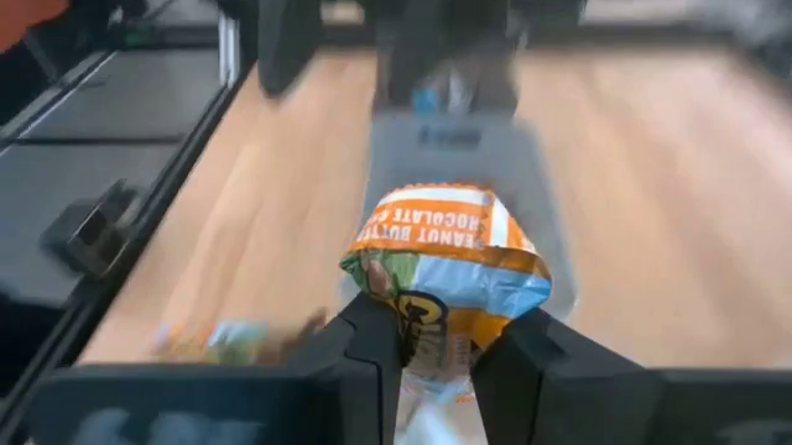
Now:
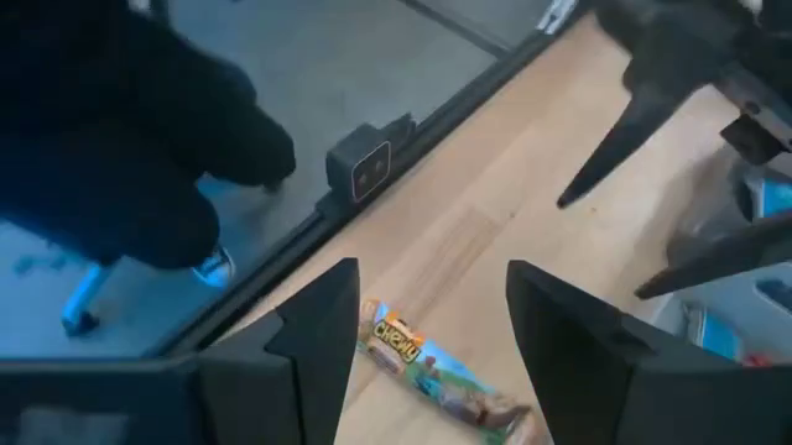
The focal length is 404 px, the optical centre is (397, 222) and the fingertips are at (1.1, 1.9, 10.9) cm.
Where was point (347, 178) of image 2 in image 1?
[76, 253]
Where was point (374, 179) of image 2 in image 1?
[114, 247]
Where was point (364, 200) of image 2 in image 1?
[117, 270]
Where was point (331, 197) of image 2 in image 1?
[83, 285]
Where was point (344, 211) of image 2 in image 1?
[101, 289]
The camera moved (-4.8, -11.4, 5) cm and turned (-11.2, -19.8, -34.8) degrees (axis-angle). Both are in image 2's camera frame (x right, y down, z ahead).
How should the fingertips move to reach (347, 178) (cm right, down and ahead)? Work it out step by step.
In image 1: (76, 253)
Lens distortion: small
With the camera's turn undone = (76, 253) rotated by (11.2, 19.8, 34.8) degrees = (300, 52)
Shift in y = 52 − 178 = -126 px
Pixels from centre = 52 − 222 = -170 px
Depth = (focal length × move down − pixels from centre × move ahead) ÷ shift = (404 × (-11.4) − (-170) × 5) ÷ (-126) = (-4605.6 − (-850)) ÷ (-126) = -3755.6 ÷ (-126) = 29.8 cm
Right of the camera = (x − centre x) × depth ÷ focal length = (347 − 397) × 29.8 ÷ 404 = -3.7 cm
Down from the camera = (y − centre y) × depth ÷ focal length = (178 − 222) × 29.8 ÷ 404 = -3.2 cm
From the fingertips = (right, down, depth) − fingertips = (-3.7, -3.2, 29.8) − (1.1, 1.9, 10.9) = (-4.8, -5.1, 18.9) cm
If I closed now, would that point be between the fingertips? no
